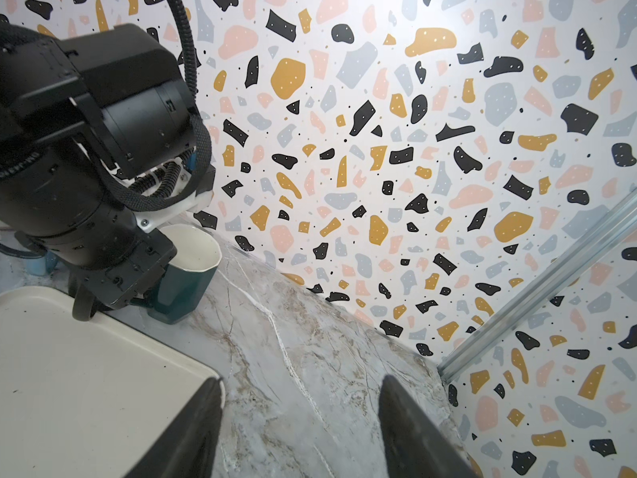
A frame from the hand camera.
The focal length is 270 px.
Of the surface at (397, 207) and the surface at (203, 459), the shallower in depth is the surface at (203, 459).
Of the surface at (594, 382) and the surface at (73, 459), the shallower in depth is the surface at (73, 459).
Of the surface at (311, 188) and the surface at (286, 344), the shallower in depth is the surface at (286, 344).
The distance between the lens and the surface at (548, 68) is 17.8 in.
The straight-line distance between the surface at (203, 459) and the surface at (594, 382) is 24.7 in.
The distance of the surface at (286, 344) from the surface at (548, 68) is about 23.4 in.
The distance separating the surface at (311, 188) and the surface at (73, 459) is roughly 18.7 in.
